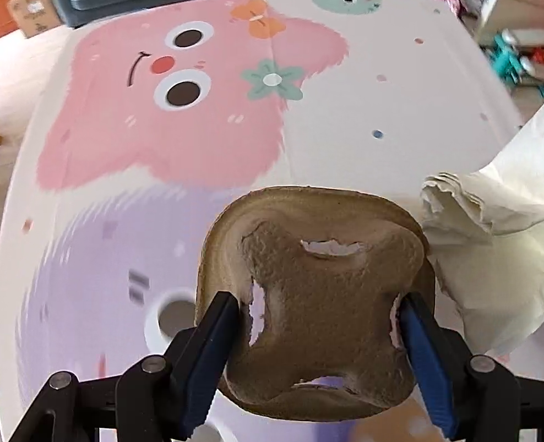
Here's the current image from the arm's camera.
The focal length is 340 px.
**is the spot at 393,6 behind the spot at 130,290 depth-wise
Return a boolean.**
true

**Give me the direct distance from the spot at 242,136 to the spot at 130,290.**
about 18.2 cm

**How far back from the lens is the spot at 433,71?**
about 37.9 cm

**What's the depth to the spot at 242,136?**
about 33.4 cm

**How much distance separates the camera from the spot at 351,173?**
about 31.4 cm

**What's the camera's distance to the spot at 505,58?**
about 132.5 cm

